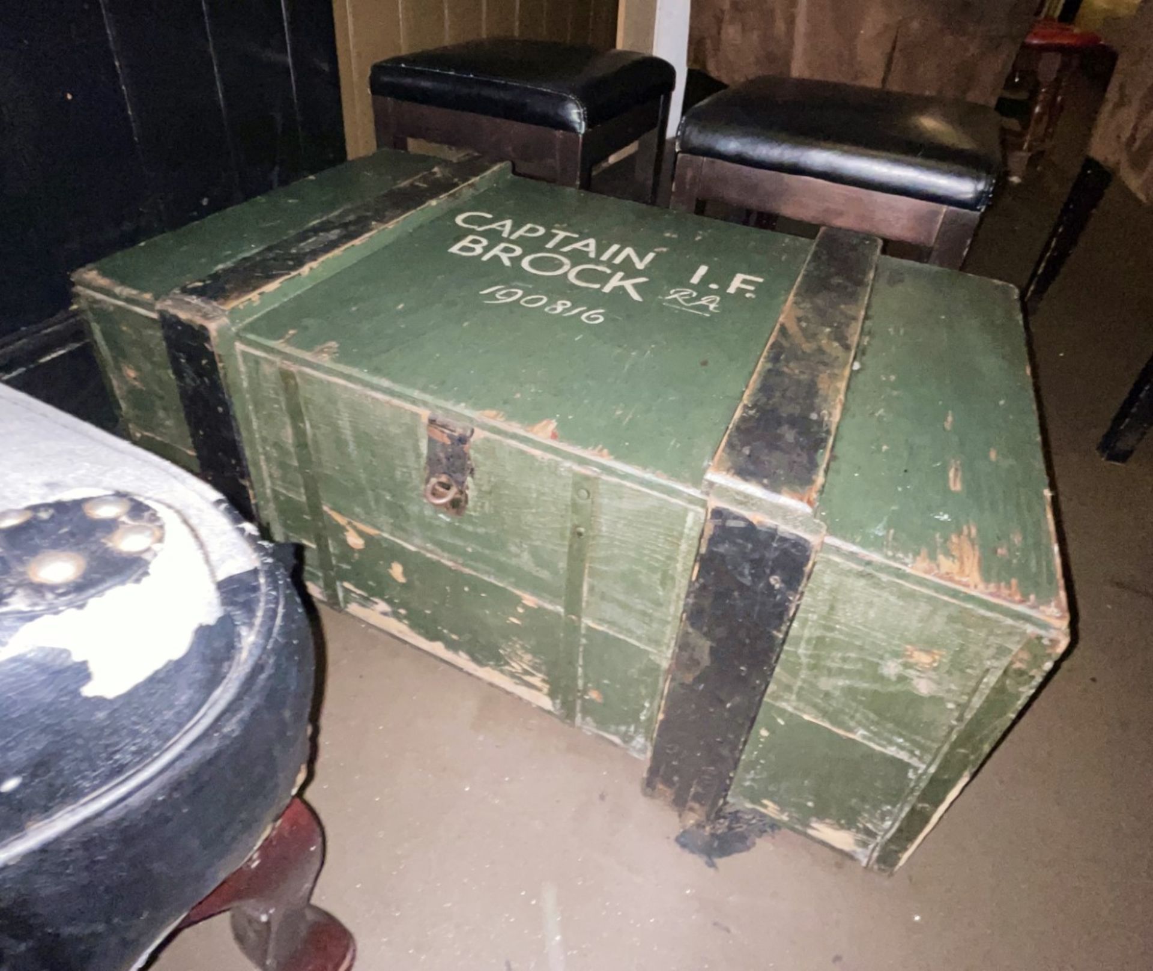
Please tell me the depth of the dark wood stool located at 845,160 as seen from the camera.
44.1 inches from the camera.
